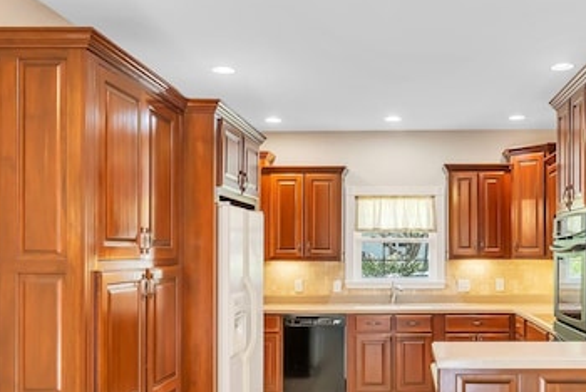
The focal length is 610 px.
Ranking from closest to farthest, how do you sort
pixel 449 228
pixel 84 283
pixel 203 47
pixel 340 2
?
pixel 84 283
pixel 340 2
pixel 203 47
pixel 449 228

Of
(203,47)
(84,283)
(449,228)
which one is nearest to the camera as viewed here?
(84,283)

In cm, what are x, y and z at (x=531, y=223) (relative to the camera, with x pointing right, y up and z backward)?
(227, -25, -556)

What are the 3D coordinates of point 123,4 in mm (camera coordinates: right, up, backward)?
(-837, 961, -3370)

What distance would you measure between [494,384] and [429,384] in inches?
135

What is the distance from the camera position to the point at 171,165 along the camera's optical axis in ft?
11.2

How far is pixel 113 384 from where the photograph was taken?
271cm

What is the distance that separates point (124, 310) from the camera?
9.24ft

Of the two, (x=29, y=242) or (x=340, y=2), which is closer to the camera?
(x=29, y=242)

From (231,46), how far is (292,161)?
270cm

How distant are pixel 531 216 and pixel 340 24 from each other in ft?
10.2

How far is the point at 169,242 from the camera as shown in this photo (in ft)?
11.1

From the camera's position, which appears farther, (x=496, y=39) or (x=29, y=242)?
(x=496, y=39)

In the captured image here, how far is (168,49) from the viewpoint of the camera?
161 inches

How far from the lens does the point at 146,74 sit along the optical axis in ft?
9.98

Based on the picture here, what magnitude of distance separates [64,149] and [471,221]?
170 inches

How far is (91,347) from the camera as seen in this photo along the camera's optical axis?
2.55 m

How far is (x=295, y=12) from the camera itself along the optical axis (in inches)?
132

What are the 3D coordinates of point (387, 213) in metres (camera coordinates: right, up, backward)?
(0.99, -0.18, -6.30)

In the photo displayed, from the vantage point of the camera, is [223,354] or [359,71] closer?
[223,354]

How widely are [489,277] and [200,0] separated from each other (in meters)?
4.17

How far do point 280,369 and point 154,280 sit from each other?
297 cm

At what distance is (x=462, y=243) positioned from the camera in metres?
5.94
